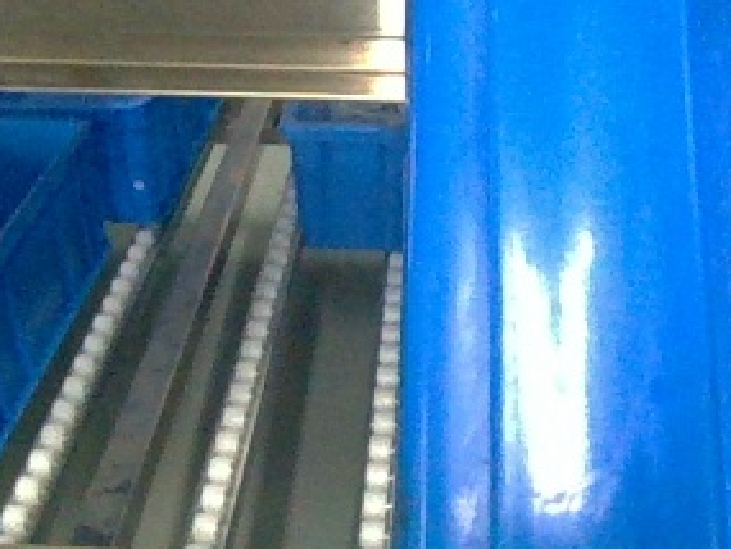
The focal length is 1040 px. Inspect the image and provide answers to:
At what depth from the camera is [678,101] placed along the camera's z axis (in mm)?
74

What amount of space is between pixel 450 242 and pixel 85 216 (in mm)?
1180

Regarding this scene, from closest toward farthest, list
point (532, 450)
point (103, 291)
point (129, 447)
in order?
point (532, 450)
point (129, 447)
point (103, 291)

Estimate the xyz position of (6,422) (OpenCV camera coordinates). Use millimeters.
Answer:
(-345, 143, 1005)

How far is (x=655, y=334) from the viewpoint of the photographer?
6.9 centimetres

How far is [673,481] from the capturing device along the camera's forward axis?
66 millimetres

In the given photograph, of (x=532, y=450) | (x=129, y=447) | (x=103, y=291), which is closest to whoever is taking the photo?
(x=532, y=450)

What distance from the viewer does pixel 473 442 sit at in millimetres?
70

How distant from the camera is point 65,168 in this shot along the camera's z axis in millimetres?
1145

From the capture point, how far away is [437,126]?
78mm

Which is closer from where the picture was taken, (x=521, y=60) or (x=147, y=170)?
(x=521, y=60)

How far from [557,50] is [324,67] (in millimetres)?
446

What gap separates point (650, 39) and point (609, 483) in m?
0.032

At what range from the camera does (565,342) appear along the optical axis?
70 mm

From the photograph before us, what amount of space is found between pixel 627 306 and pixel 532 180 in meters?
0.011

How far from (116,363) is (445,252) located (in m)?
1.112

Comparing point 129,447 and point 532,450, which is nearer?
point 532,450

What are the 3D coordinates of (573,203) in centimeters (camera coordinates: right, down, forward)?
(1.4, -0.5, 7.2)

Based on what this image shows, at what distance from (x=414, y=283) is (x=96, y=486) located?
2.953 feet

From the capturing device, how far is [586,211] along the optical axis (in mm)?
72

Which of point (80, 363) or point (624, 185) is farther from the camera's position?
point (80, 363)

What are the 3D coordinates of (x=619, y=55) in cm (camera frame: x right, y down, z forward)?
(1.8, -1.6, 7.5)

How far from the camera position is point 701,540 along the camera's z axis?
0.211 ft
